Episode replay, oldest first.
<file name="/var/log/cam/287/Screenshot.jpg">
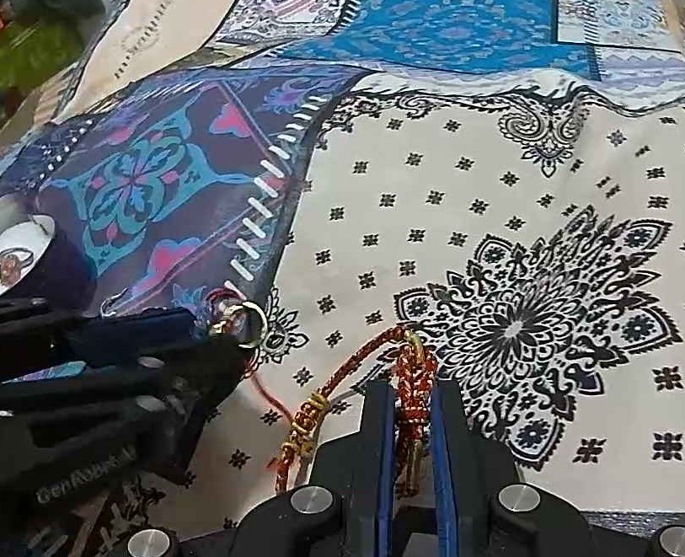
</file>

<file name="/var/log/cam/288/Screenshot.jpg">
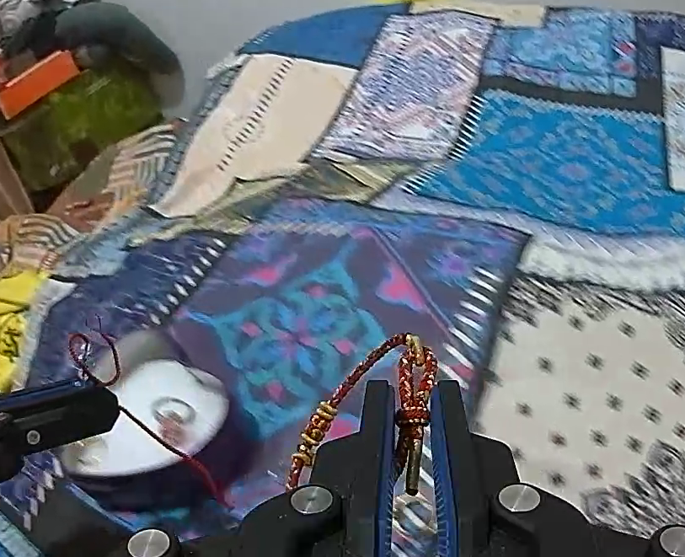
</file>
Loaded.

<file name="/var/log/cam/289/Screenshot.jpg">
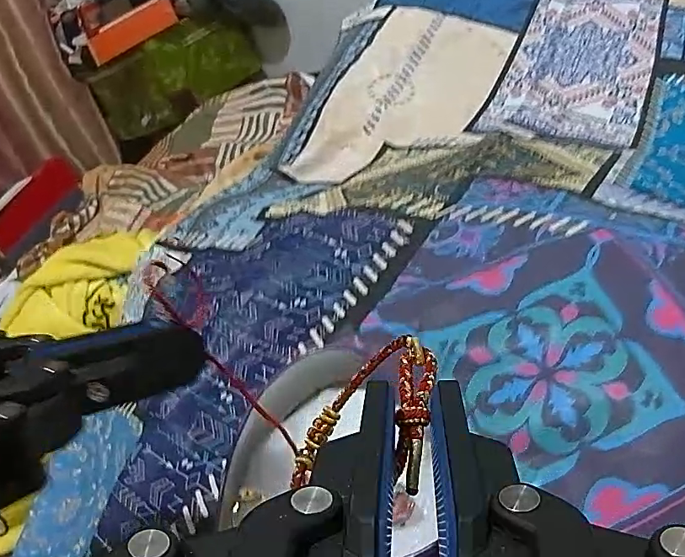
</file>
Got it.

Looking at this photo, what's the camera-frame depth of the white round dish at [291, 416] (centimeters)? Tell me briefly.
Roughly 21.9 cm from the viewpoint.

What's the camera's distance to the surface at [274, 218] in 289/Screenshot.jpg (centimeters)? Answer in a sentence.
The camera is 39.8 cm from the surface at [274, 218] in 289/Screenshot.jpg.

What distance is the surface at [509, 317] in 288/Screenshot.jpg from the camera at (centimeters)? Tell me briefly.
25.2 cm, roughly.

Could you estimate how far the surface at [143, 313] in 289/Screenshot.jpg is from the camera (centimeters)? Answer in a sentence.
It's roughly 39.3 cm from the lens.

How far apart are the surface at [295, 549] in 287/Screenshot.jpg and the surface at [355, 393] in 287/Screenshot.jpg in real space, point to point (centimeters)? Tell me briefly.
Approximately 9.5 cm.

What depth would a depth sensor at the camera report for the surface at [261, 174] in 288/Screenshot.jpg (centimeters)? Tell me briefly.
Approximately 60.1 cm.

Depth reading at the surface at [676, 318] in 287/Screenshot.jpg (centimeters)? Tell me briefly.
About 10.5 cm from the camera.

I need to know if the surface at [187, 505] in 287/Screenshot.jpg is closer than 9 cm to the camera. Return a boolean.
False

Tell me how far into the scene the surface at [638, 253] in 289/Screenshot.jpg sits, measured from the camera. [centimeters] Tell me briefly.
Roughly 23.0 cm.

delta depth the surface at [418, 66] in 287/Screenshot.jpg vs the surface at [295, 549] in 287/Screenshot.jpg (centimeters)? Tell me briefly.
29.5 cm more distance.

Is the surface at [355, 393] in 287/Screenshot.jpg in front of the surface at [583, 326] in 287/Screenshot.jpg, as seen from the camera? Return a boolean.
False

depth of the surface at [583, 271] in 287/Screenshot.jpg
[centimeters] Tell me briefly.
14.1 cm.

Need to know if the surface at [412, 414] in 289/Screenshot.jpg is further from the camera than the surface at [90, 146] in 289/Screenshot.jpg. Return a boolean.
False

